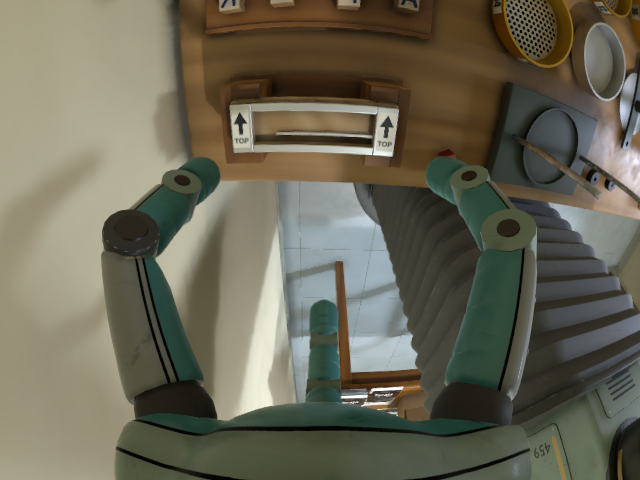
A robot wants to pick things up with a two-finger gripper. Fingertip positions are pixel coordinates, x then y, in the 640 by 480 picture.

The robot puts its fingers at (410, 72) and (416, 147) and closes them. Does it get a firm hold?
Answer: No

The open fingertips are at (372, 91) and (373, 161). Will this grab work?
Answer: No

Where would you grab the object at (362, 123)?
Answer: [[313, 152], [315, 85]]

